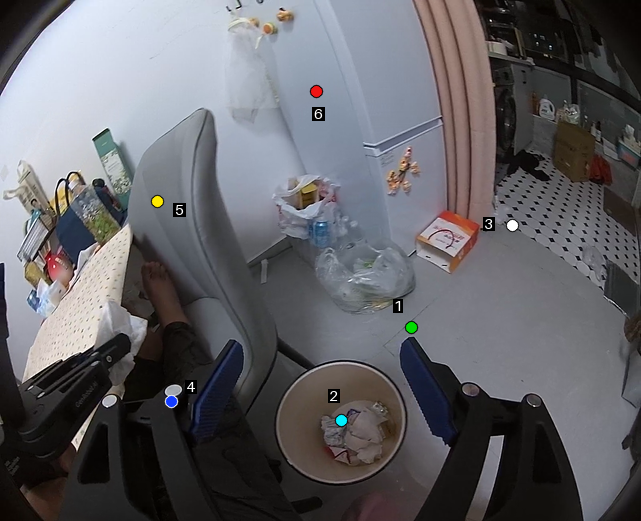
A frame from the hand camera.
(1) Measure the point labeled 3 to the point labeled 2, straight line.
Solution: 127.9 centimetres
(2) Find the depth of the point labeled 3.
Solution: 102.3 centimetres
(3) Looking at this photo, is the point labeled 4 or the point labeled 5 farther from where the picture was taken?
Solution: the point labeled 5
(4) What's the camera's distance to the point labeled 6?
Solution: 68.2 centimetres
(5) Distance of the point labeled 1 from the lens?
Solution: 88.1 centimetres
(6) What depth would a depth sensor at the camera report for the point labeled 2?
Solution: 55.9 centimetres
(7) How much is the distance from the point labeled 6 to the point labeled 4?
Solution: 91.8 centimetres
